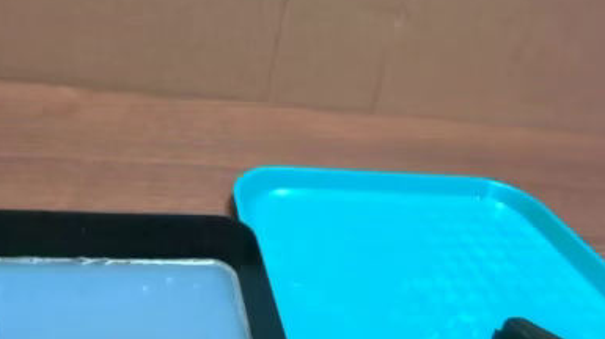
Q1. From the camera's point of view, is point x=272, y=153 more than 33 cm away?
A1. yes

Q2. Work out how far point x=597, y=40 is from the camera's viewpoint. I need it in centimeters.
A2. 71.9 cm, roughly.

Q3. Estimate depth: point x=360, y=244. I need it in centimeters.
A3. Roughly 41.9 cm from the viewpoint.

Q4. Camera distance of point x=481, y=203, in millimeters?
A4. It's 522 mm away.

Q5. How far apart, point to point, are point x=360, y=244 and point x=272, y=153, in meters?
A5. Best guess: 0.154 m.

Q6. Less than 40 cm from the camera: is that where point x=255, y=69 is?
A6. no

